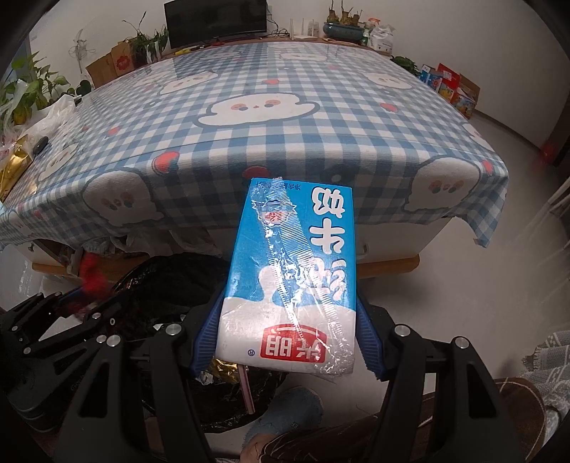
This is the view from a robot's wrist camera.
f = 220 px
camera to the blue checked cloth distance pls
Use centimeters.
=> 16.6
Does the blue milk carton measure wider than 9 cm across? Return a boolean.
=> false
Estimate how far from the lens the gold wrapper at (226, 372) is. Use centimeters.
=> 37.8
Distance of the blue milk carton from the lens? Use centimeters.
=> 9.9
